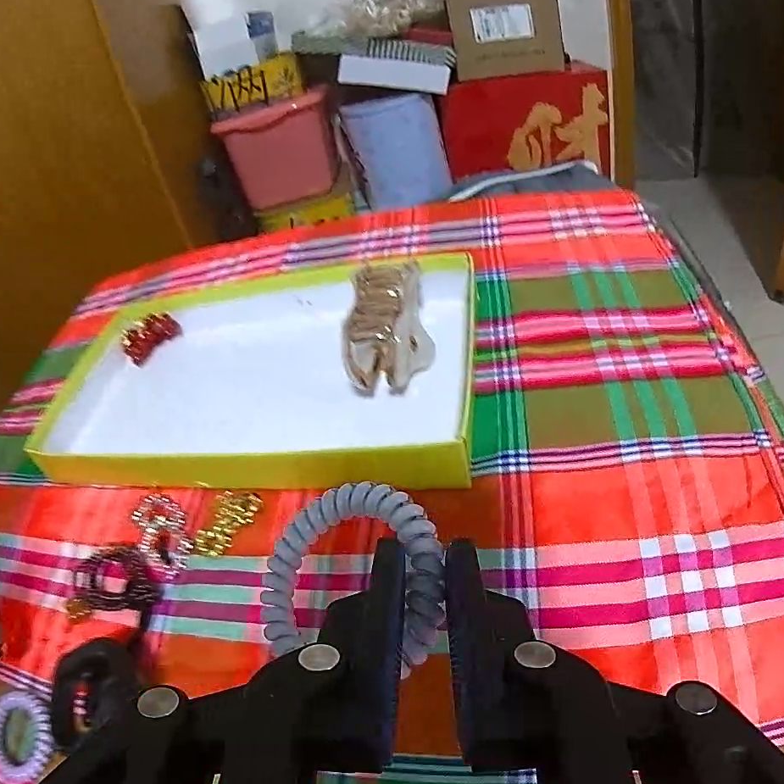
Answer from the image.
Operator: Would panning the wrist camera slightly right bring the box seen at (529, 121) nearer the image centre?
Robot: yes
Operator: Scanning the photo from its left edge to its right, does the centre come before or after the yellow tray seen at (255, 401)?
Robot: after
